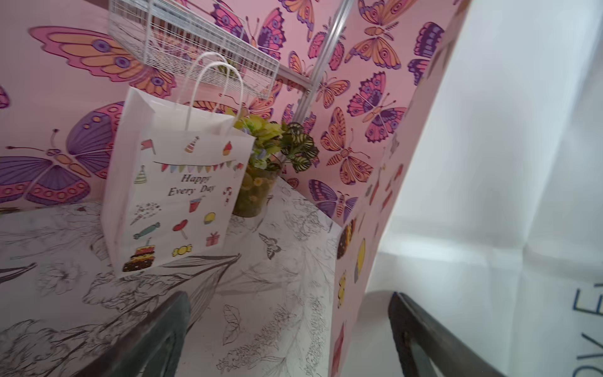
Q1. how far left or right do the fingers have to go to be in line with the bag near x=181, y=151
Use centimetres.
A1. 16.3 centimetres to the left

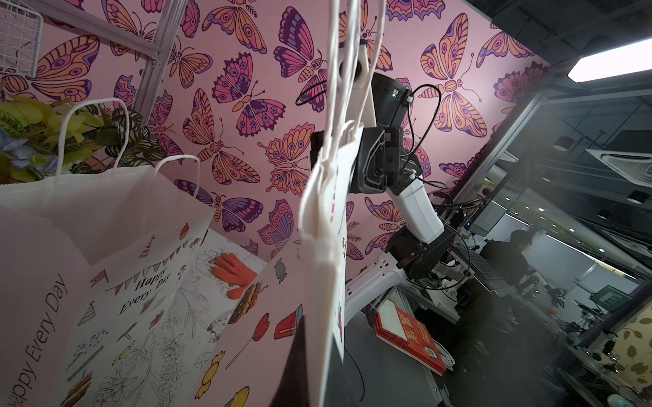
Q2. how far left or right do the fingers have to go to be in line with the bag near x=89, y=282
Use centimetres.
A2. 22.1 centimetres to the left

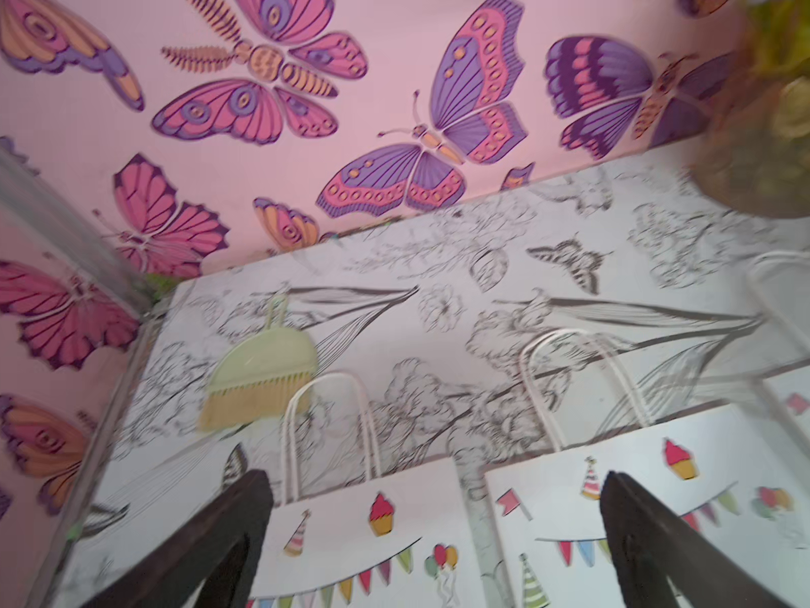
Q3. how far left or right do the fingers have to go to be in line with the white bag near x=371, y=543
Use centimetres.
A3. 5.0 centimetres to the left

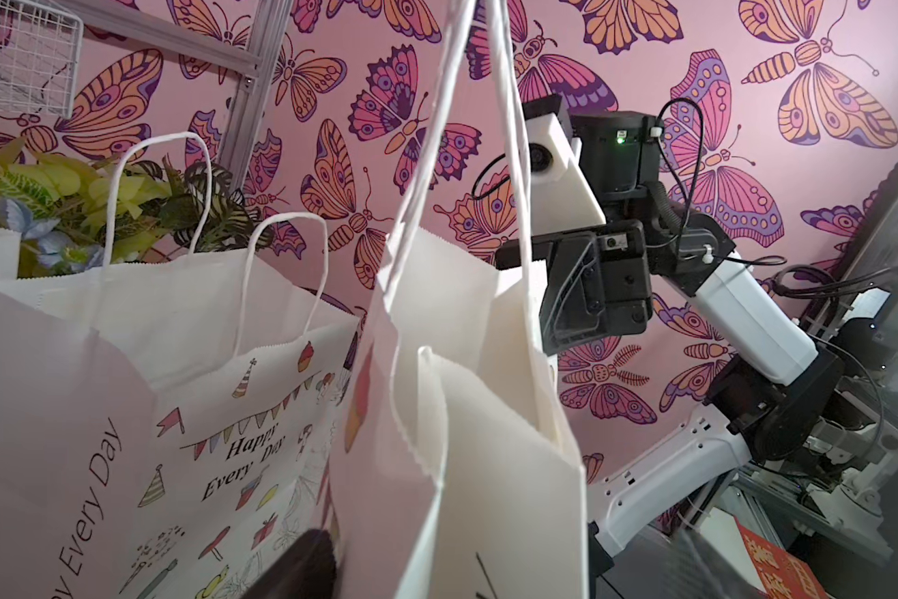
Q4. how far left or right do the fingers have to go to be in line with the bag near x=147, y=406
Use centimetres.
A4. 20.6 centimetres to the left

